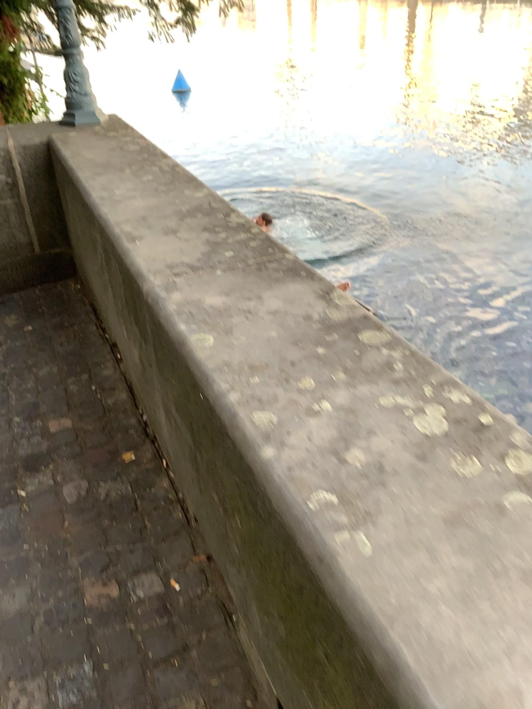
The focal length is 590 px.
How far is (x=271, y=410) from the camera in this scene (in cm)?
106

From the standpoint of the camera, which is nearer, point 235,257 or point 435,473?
point 435,473

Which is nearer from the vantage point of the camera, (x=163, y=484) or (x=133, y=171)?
(x=163, y=484)

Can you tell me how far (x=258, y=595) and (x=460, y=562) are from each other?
0.51 metres

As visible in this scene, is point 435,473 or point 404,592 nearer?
point 404,592

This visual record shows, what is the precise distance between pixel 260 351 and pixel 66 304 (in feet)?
7.25

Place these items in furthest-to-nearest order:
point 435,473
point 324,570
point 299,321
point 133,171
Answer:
1. point 133,171
2. point 299,321
3. point 435,473
4. point 324,570

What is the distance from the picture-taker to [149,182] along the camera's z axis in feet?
7.43

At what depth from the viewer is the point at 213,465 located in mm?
1220

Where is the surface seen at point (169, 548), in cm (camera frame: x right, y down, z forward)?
(-28, 56, 171)

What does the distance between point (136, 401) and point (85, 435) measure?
0.78 feet

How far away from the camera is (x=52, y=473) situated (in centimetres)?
201

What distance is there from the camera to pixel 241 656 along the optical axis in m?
1.41

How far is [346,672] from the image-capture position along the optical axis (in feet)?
2.59

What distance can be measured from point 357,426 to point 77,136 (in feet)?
8.42

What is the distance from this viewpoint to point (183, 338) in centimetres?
130

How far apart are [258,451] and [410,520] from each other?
0.89ft

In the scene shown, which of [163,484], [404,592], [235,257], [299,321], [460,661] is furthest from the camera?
[163,484]

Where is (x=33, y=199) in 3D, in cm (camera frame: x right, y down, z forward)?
(-123, -81, 313)

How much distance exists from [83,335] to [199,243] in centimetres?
134

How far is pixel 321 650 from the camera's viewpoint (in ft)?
2.78

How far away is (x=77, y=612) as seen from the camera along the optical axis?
61.1 inches

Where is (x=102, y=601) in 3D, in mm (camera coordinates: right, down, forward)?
(-436, 659, 1575)
